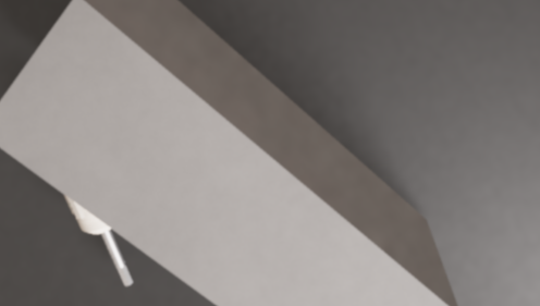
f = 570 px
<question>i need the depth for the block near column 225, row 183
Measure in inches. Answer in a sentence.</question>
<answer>The block near column 225, row 183 appears at a camera distance of 6.8 inches.</answer>
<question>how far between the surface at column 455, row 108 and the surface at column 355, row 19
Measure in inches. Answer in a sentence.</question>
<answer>Taking depth into account, the surface at column 455, row 108 and the surface at column 355, row 19 are 2.1 inches apart.</answer>
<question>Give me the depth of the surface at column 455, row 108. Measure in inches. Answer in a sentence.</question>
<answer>The camera sees the surface at column 455, row 108 at a depth of 8.8 inches.</answer>
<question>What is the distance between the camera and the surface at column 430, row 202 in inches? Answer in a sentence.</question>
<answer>The distance from the camera to the surface at column 430, row 202 is 9.5 inches.</answer>
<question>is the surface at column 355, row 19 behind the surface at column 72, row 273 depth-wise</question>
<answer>No.</answer>
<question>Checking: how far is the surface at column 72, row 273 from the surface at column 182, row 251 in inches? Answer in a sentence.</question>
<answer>The straight-line distance between the surface at column 72, row 273 and the surface at column 182, row 251 is 4.4 inches.</answer>
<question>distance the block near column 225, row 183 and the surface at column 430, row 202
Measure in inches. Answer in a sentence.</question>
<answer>The distance separating the block near column 225, row 183 and the surface at column 430, row 202 is roughly 4.2 inches.</answer>
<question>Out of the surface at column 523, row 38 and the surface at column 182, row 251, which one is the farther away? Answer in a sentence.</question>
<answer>Between the surface at column 182, row 251 and the surface at column 523, row 38, the one that lies farther from the camera is the surface at column 523, row 38.</answer>
